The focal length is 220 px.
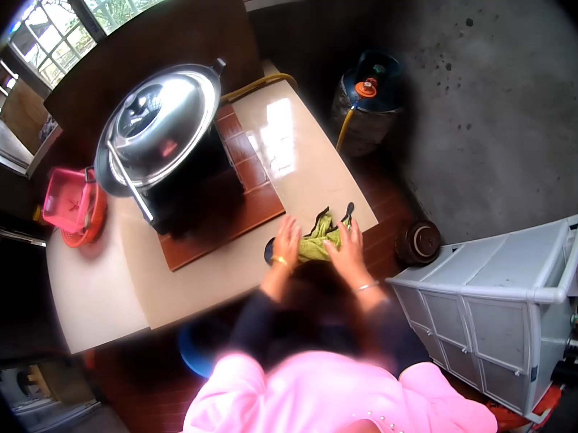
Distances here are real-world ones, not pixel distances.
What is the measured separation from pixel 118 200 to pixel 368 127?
1088 millimetres

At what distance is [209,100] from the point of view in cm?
46.1

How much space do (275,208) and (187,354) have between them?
843mm

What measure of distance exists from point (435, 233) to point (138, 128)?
1252 mm

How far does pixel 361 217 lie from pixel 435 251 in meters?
0.652

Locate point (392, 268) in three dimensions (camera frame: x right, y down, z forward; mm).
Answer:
(609, 308, 1183)

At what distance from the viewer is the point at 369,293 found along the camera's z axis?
0.401m

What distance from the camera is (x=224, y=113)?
2.323 feet

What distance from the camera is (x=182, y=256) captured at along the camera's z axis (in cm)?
60.4

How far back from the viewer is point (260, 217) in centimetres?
61.2

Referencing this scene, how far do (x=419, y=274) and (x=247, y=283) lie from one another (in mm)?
799

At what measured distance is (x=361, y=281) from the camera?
1.362 ft

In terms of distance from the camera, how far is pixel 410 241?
98.7 cm

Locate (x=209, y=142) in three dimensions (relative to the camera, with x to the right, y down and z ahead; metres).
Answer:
(-0.223, -0.208, 0.570)

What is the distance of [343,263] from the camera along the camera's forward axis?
44.7 cm

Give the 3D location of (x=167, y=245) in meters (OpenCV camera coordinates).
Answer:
(-0.373, 0.086, 0.606)

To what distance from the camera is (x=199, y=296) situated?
1.995 feet

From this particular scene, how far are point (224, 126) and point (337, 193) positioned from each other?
443 mm
